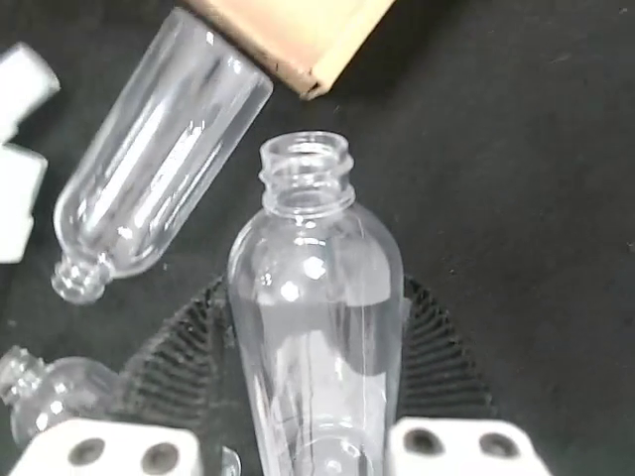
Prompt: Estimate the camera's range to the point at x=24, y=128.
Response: around 188 millimetres

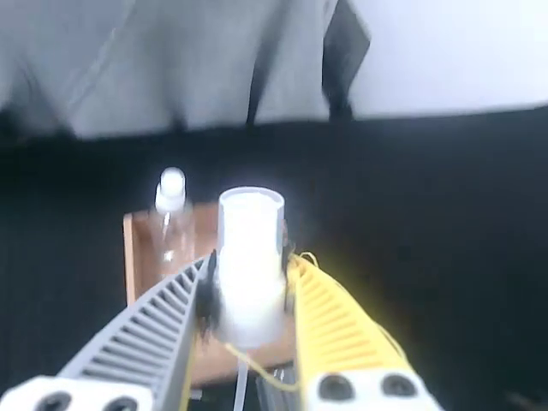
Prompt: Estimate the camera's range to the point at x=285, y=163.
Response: around 518 millimetres

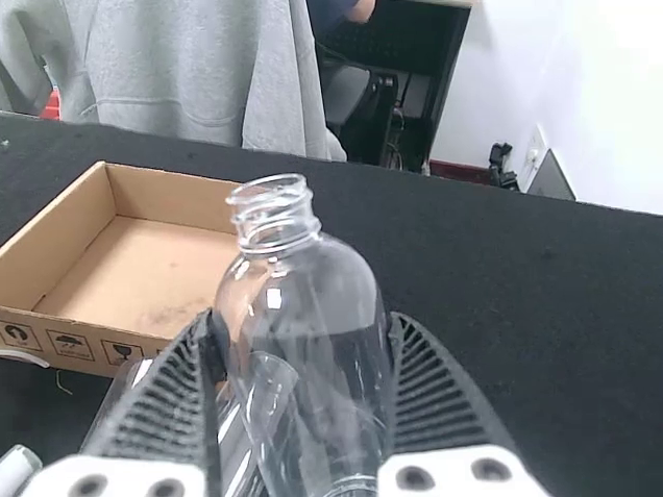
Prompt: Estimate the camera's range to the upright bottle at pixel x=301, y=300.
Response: around 111 millimetres

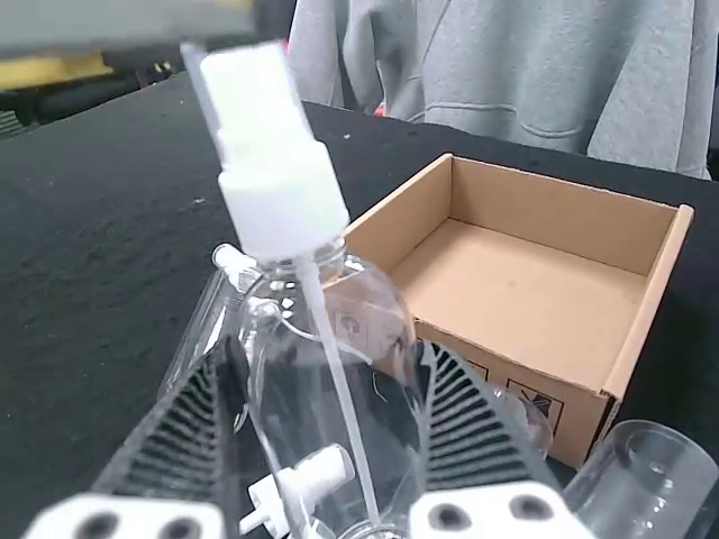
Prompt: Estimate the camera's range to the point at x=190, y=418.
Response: around 96 millimetres

